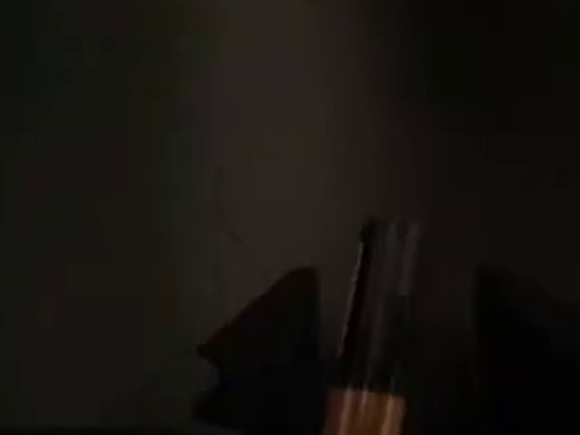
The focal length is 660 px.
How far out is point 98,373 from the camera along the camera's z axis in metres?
0.130

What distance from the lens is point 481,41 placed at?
0.145 metres

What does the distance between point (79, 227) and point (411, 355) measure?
7.2 centimetres

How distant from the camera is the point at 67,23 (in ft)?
0.514

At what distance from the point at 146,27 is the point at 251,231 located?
0.057 m

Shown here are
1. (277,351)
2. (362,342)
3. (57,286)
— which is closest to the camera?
(277,351)

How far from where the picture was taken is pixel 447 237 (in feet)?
0.431

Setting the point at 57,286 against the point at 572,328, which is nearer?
the point at 572,328

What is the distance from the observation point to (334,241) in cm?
13.3

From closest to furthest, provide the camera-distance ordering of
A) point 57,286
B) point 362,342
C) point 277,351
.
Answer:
point 277,351 → point 362,342 → point 57,286

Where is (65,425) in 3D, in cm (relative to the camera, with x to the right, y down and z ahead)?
(-4.1, 3.8, 12.7)

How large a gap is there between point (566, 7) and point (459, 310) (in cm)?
7.6

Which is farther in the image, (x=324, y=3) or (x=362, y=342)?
(x=324, y=3)

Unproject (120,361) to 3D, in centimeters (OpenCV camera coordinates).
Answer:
(-3.2, 2.7, 13.0)

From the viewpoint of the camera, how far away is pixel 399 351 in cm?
11.5

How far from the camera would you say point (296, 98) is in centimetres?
14.5

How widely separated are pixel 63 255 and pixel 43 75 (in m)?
0.044

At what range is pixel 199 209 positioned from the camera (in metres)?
0.138

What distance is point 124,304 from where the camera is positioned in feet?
0.438

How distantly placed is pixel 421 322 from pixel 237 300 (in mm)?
36

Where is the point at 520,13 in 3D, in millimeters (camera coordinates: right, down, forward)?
(53, -47, 146)

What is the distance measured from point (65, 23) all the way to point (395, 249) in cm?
9.6
